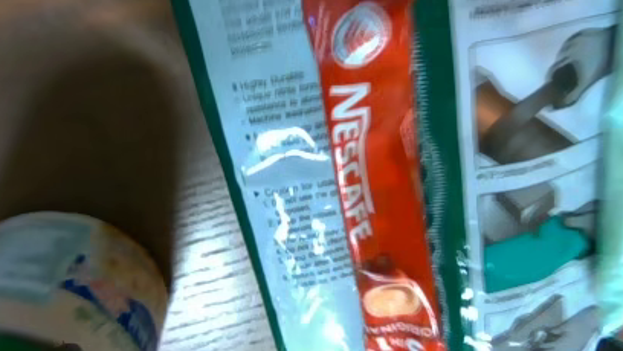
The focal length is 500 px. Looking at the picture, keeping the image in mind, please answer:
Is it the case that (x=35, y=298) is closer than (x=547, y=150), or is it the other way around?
(x=35, y=298)

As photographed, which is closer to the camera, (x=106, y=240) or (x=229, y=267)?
(x=106, y=240)

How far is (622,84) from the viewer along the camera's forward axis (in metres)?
0.15

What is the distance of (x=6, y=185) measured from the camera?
16.1 cm

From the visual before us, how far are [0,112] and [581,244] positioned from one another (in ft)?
0.64

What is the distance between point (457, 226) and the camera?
0.16m

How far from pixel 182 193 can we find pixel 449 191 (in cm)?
8.8

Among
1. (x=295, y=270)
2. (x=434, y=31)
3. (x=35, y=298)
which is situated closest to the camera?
(x=35, y=298)

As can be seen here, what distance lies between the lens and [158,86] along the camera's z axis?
154 mm

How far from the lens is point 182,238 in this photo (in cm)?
17.3

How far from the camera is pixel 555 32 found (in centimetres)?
14.2

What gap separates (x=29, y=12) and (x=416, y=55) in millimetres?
109

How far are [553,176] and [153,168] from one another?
0.13 m

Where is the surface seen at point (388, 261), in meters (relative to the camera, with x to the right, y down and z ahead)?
(0.024, 0.027, 0.151)

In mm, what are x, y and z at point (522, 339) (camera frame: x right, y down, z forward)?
(81, 63, 182)

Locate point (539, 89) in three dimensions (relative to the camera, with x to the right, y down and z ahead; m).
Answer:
(0.069, -0.026, 0.148)

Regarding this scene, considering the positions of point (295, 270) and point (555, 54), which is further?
point (295, 270)

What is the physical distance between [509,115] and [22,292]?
0.14 meters

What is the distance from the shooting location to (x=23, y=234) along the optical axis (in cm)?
14.5

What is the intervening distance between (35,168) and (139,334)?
6.5cm

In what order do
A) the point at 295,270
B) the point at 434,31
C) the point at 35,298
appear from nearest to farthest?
the point at 35,298
the point at 434,31
the point at 295,270

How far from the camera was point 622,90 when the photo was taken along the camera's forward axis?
0.481ft

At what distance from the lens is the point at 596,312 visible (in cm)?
17.5
